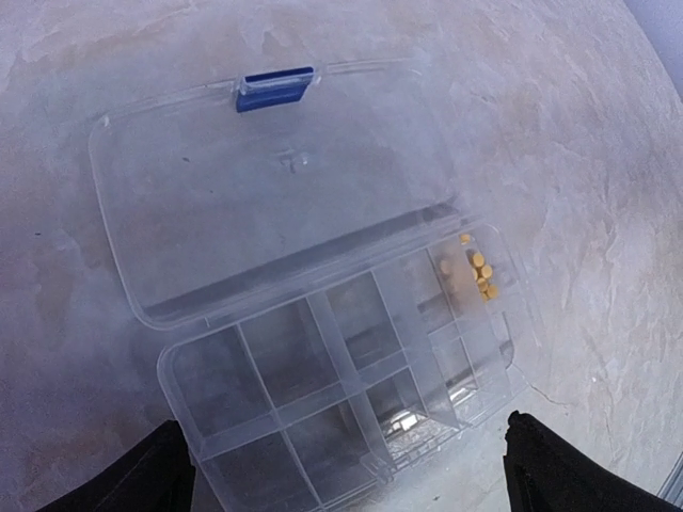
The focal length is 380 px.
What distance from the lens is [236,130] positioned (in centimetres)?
12.5

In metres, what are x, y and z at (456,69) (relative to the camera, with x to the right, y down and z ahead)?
(0.057, -0.093, 0.167)

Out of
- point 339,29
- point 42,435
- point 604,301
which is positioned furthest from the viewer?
point 604,301

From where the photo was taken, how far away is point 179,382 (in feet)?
0.340

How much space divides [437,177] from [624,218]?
0.155 m

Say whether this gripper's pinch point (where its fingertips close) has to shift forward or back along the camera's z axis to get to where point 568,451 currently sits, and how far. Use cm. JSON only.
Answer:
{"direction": "back", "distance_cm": 2.7}

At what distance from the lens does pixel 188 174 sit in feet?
0.382

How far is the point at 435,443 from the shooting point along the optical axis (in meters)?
0.128

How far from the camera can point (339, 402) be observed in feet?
0.391

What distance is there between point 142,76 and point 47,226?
0.211ft

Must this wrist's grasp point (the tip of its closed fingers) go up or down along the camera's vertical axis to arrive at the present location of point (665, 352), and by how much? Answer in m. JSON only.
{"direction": "down", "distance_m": 0.019}

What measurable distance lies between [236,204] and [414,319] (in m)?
0.074

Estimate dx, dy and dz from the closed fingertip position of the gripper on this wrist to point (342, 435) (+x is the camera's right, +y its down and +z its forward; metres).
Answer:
(-0.002, 0.009, 0.023)

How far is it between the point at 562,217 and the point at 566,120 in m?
0.070

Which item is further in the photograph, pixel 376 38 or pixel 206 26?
pixel 376 38

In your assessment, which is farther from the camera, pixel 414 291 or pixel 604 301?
pixel 604 301

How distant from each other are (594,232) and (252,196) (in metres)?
0.185

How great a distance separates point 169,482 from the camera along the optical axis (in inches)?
3.15

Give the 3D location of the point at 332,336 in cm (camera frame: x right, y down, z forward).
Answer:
(-0.3, 2.6, 12.3)

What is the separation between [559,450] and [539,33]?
26.2cm

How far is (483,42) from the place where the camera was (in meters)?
0.182

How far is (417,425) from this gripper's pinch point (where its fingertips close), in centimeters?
4.3

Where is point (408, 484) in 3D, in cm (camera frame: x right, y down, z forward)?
(2.4, 8.5, 12.1)

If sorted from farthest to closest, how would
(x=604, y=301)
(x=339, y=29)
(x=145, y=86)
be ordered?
1. (x=604, y=301)
2. (x=339, y=29)
3. (x=145, y=86)

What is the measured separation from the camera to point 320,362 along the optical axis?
0.393 feet

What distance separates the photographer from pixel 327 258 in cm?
12.7

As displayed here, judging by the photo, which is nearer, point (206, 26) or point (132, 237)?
point (132, 237)
